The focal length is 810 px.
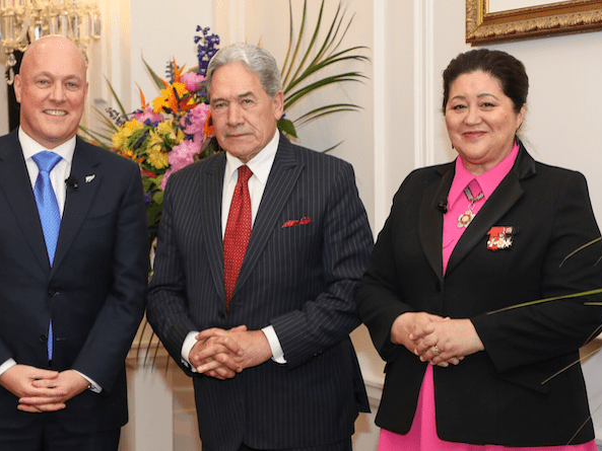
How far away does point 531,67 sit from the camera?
7.86 ft

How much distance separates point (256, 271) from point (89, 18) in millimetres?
2026

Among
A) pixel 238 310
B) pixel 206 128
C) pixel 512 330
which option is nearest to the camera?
pixel 512 330

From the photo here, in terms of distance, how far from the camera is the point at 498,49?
248cm

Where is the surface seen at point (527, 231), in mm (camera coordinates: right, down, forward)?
(507, 14, 1848)

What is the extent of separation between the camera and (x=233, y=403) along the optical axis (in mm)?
2150

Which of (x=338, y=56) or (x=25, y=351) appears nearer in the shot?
(x=25, y=351)

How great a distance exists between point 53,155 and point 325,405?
1.00m

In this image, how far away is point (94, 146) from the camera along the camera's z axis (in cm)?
232

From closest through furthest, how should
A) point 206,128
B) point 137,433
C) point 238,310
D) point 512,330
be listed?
point 512,330 < point 238,310 < point 206,128 < point 137,433

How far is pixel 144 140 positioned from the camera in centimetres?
293

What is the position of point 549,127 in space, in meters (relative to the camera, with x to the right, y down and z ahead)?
(0.71, -0.28, 2.36)

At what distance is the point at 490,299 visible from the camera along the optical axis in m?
1.88

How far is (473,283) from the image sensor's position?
188 cm

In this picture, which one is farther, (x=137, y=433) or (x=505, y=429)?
(x=137, y=433)

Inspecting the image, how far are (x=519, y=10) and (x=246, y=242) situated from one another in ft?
3.42

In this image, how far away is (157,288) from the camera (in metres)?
2.30

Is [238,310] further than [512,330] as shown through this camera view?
Yes

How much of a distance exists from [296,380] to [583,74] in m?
1.15

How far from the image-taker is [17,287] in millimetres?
2093

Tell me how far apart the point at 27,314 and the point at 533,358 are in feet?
4.12

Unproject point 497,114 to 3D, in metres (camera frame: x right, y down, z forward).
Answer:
(0.46, -0.26, 1.92)

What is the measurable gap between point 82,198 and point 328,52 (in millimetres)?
1281
